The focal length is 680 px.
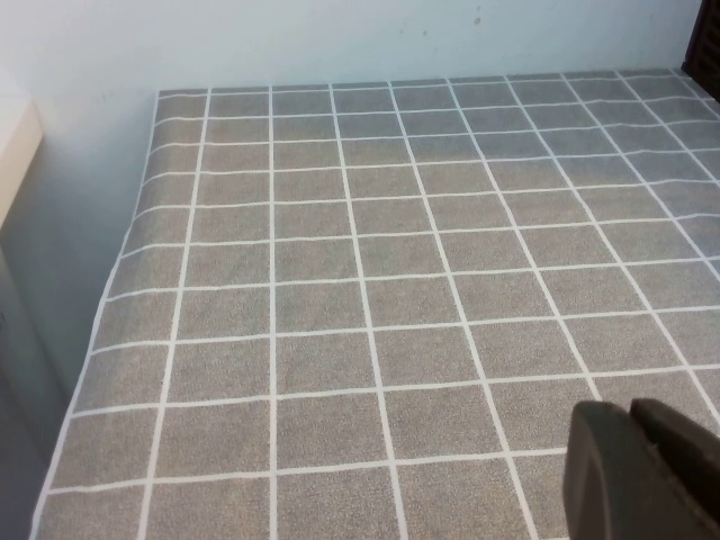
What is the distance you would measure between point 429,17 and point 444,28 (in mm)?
17

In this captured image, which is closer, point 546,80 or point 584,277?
point 584,277

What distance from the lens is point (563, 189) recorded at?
0.464m

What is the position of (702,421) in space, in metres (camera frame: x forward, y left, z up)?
(0.311, -0.157, -0.065)

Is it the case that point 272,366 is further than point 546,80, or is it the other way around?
point 546,80

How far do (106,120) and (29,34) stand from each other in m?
0.087

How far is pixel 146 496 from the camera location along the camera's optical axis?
0.929 feet

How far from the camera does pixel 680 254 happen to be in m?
0.406

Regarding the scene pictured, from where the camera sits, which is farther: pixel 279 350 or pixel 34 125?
pixel 34 125

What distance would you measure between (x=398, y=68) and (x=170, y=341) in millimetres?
346

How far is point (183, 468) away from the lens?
0.294m

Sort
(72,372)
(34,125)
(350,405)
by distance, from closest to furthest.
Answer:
(350,405) < (34,125) < (72,372)

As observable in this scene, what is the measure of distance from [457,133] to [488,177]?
2.62 inches

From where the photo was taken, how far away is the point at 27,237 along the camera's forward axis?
65.2 centimetres

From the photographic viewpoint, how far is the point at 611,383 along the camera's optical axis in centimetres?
32.9

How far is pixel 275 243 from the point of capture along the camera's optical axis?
419mm

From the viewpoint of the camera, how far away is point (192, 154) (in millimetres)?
504

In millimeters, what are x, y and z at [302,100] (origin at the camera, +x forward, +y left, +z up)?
(571, 45, 150)

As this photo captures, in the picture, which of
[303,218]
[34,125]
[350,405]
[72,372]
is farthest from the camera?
[72,372]

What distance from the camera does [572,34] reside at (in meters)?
0.588

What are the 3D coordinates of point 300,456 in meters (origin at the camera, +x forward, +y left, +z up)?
(0.298, 0.024, -0.078)

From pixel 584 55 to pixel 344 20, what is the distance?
8.46 inches

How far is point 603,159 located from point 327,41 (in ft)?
0.793
